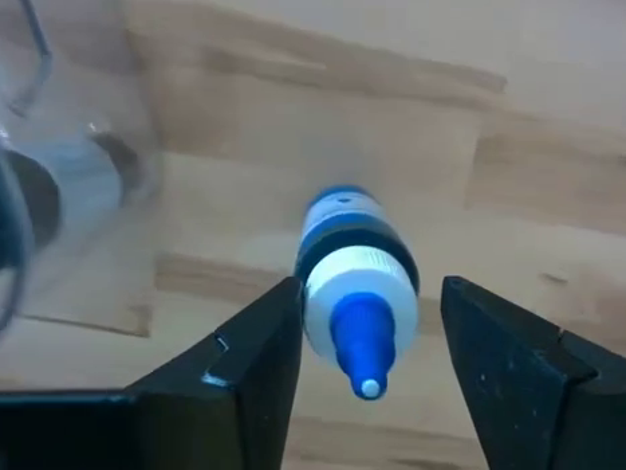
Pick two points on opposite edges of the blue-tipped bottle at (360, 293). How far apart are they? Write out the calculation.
True size ≈ 2.5 cm
Edge pixels: (306, 293), (416, 293)
Size in pixels = 416 - 306 = 110 px
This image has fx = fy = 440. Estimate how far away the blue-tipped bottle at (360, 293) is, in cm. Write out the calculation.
Depth = focal length * true size / size in pixels = 440 * 2.5 / 110 = 10.0 cm
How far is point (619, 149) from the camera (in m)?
0.189
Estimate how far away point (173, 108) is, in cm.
17.9
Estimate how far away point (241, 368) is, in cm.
6.3
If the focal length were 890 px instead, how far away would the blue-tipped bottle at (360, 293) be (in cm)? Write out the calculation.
Depth = focal length * true size / size in pixels = 890 * 2.5 / 110 = 20.2 cm
